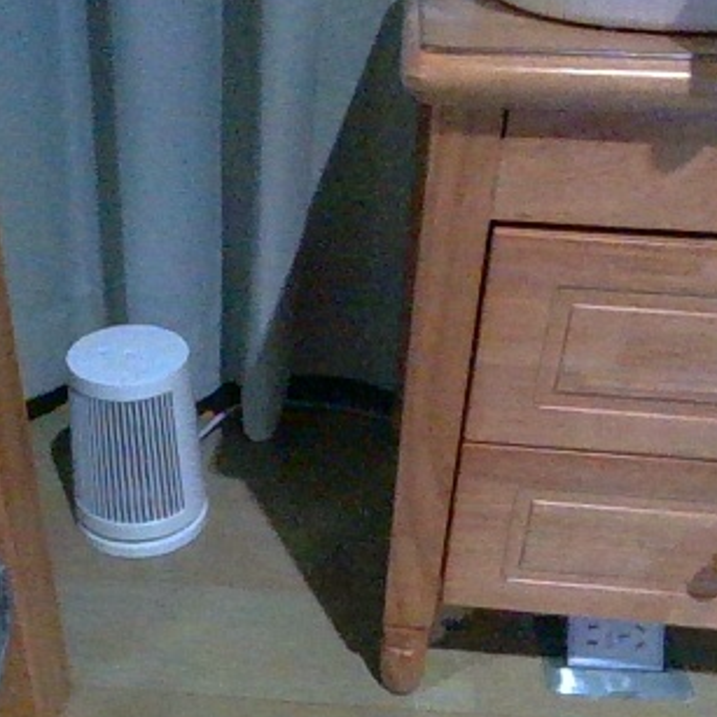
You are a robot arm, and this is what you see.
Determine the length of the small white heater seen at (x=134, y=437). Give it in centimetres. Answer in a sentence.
Measured along its longest side, the small white heater seen at (x=134, y=437) is about 22.8 cm.
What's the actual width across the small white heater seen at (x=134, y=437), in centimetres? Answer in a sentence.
The physical width of the small white heater seen at (x=134, y=437) comes out to 12.1 cm.
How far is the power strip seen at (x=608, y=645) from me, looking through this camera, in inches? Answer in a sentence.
The power strip seen at (x=608, y=645) appears at a camera distance of 31.4 in.
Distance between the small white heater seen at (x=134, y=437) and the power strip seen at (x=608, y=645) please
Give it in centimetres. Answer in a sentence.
The actual distance between the small white heater seen at (x=134, y=437) and the power strip seen at (x=608, y=645) is close to 45.6 cm.
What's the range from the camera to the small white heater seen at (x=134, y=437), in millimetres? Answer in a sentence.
Seen from the camera, the small white heater seen at (x=134, y=437) lies at a depth of 858 mm.
